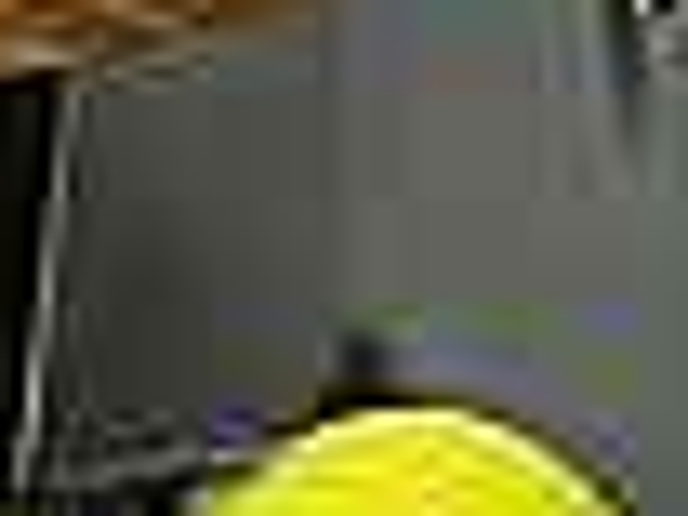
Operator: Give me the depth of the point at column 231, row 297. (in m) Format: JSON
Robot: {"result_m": 0.576}
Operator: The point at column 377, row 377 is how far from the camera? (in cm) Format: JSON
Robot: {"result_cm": 49.8}
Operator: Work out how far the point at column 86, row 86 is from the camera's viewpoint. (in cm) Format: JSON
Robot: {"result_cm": 65.6}
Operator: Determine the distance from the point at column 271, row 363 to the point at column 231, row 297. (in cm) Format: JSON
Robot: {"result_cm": 4.1}
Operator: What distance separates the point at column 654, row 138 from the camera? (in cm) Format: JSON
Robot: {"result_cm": 46.2}
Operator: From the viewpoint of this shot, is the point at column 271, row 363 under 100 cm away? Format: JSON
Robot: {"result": true}
